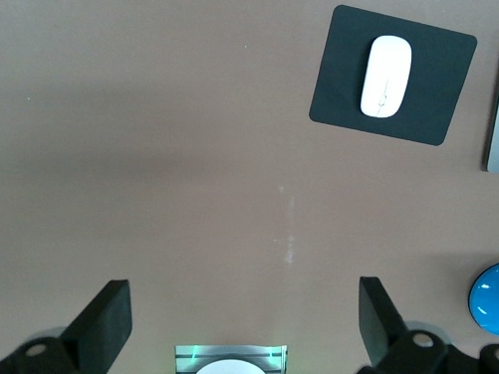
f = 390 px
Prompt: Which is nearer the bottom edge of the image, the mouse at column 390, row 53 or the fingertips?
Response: The fingertips

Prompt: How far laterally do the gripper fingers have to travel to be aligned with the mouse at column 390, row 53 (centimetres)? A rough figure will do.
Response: 17 centimeters right

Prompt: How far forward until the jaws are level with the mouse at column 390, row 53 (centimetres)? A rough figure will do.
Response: 37 centimeters

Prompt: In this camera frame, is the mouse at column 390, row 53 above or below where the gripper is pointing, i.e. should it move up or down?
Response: Up

